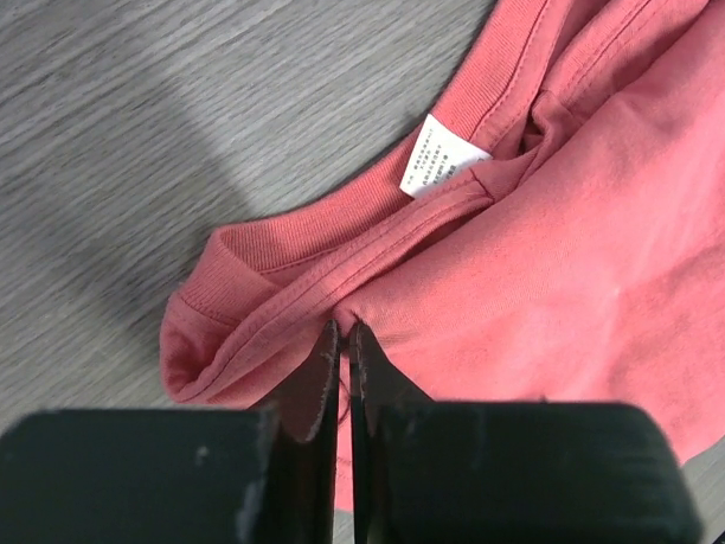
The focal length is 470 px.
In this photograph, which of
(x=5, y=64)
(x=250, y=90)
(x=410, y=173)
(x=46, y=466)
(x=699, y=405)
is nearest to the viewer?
(x=46, y=466)

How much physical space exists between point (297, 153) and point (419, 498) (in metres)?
0.124

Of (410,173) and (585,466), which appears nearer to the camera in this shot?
(585,466)

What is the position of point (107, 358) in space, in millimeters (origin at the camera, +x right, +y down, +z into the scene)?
(-75, 26, 136)

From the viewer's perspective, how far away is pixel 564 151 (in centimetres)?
15.6

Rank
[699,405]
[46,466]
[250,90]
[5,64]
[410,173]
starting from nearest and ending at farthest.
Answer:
1. [46,466]
2. [5,64]
3. [250,90]
4. [410,173]
5. [699,405]

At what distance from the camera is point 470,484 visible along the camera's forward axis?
0.031 m

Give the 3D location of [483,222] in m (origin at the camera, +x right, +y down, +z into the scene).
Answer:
(0.038, -0.016, 0.148)

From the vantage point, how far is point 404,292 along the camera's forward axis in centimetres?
14.3

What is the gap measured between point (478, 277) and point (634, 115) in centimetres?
7.8

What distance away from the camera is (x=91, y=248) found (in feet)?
0.411

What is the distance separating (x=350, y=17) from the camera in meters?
0.136

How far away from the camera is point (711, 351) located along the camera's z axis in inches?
8.02

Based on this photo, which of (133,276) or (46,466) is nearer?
(46,466)

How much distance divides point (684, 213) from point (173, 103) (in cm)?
18.8

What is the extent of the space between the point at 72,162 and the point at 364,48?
8.8 centimetres

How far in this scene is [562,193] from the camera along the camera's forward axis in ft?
0.488

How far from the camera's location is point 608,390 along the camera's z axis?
0.205m

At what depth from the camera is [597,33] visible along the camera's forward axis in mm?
159

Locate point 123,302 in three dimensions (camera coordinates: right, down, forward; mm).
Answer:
(-69, 9, 133)

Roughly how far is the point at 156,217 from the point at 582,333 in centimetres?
16.1

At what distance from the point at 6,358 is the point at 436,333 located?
123 millimetres

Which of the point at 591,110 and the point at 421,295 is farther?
the point at 591,110
